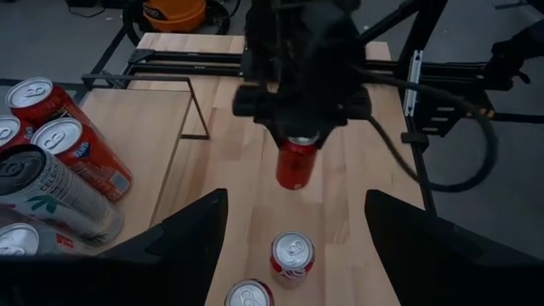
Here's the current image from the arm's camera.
**To have my jaws aim straight at the silver Diet Coke can near (250, 293), which way in my camera view: up or down? Answer in a sentence.**
To face the silver Diet Coke can near (250, 293) head-on, the arm should shift in its camera frame down.

**How far forward along the gripper's pointing direction does the red can near (66, 137) sit relative to the gripper's fingertips? Answer in a sentence.**
The remaining forward travel before the fingers are even with the red can near (66, 137) is 199 millimetres.

**Would you say the grey can near (44, 191) is less than 100 millimetres from the gripper's fingertips? Write 1 for yes and 0 for no.**
0

**Going 400 millimetres along the direction the fingers point: short of the silver Diet Coke can near (250, 293) still? Write 1 for yes and 0 for no.**
0

